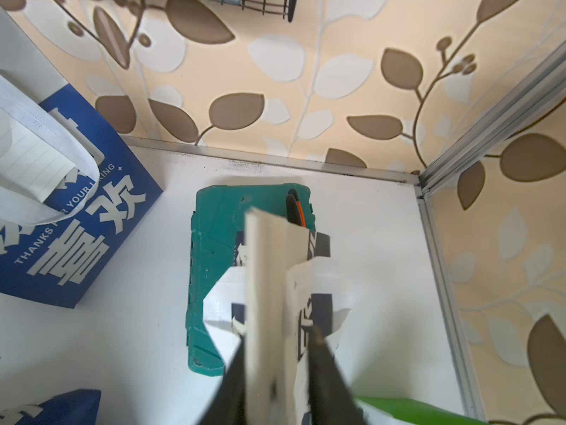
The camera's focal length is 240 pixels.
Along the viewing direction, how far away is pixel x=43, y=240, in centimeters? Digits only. 25.5
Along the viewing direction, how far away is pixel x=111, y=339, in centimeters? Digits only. 31.9
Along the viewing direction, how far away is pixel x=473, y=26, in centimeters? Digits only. 31.1
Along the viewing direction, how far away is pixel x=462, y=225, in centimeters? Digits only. 40.7
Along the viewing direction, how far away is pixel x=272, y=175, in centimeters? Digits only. 48.2
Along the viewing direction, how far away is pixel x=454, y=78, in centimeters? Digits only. 37.1
